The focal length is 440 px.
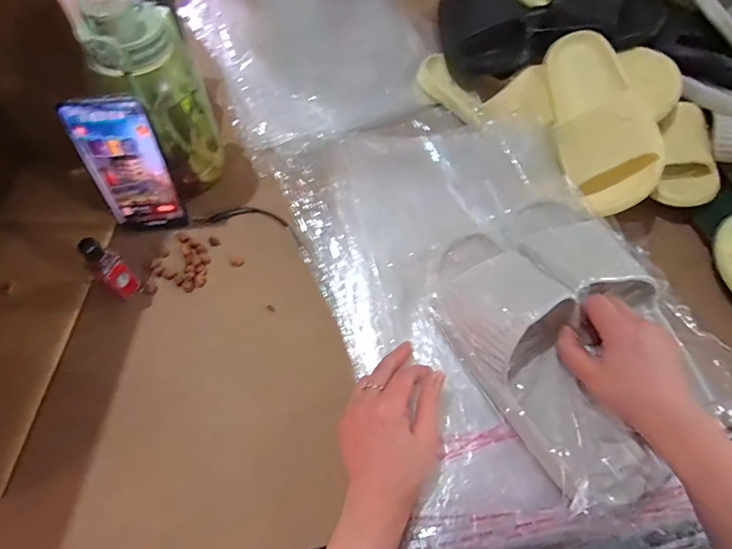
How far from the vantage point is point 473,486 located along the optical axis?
1.295 feet

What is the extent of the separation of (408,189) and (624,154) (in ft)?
0.81

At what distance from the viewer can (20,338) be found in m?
0.42

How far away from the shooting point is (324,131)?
1.981ft

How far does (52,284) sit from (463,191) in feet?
1.54

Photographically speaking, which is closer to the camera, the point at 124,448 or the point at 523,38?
the point at 124,448

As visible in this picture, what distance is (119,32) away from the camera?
1.259ft

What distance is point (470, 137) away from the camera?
0.57 meters

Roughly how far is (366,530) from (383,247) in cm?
27.2

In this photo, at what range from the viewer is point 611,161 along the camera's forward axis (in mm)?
512

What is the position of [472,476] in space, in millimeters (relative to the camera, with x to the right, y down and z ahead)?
(97, 183, 398)

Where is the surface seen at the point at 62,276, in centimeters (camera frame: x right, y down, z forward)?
(-31.7, 0.3, 45.8)

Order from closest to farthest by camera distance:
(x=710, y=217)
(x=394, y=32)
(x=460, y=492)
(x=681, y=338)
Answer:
1. (x=460, y=492)
2. (x=681, y=338)
3. (x=710, y=217)
4. (x=394, y=32)

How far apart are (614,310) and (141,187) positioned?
1.602 ft

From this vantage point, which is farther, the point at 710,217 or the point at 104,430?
the point at 710,217

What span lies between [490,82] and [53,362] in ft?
2.03

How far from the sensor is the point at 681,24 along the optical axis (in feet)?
1.81

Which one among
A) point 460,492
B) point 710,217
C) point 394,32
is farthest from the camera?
point 394,32

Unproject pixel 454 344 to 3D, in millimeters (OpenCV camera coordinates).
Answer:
(88, 70, 436)

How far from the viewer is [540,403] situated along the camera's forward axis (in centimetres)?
40.8

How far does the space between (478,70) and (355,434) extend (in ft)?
1.68

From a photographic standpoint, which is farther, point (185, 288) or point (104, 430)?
point (185, 288)

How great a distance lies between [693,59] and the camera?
1.852 feet
